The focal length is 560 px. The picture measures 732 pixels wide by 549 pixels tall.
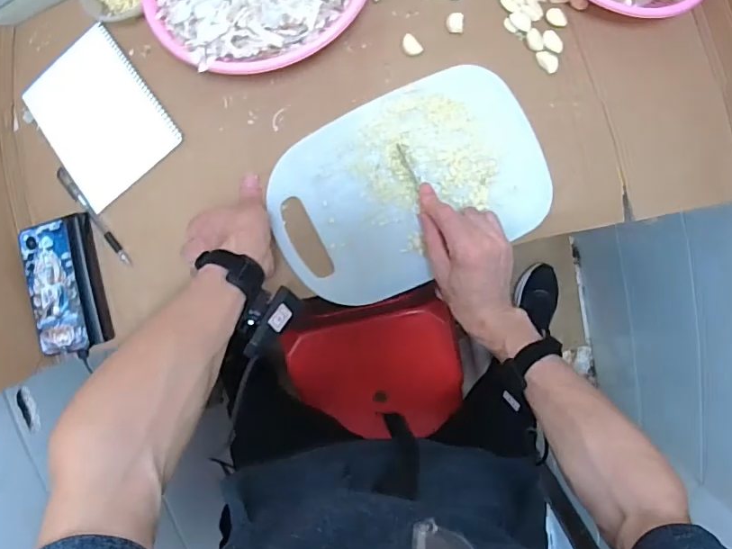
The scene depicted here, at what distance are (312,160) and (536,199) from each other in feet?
0.856

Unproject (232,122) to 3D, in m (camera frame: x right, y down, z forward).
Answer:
(-0.150, -0.177, 0.610)

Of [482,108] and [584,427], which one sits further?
[482,108]

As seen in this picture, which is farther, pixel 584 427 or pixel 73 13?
pixel 73 13

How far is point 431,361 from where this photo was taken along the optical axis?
95.9 cm

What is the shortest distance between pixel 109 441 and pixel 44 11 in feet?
1.966

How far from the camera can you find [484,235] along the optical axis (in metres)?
0.562

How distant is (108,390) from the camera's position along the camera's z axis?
1.023ft

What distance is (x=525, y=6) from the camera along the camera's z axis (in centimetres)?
59.5

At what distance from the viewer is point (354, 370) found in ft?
3.201

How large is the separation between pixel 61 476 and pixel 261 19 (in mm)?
458

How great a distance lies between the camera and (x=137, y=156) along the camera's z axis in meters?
0.609

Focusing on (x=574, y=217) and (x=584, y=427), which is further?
(x=574, y=217)

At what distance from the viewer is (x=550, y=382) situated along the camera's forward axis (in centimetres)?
49.9

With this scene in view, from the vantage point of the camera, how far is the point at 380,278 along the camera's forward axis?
635 millimetres

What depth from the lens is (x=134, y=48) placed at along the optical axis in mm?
598

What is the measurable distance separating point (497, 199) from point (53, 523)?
0.541m

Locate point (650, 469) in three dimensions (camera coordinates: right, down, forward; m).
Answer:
(0.243, 0.157, 0.401)

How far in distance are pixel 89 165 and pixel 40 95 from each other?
13.0 cm

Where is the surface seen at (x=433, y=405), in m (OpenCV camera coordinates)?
(0.123, 0.233, 0.973)

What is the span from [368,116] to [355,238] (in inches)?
5.48
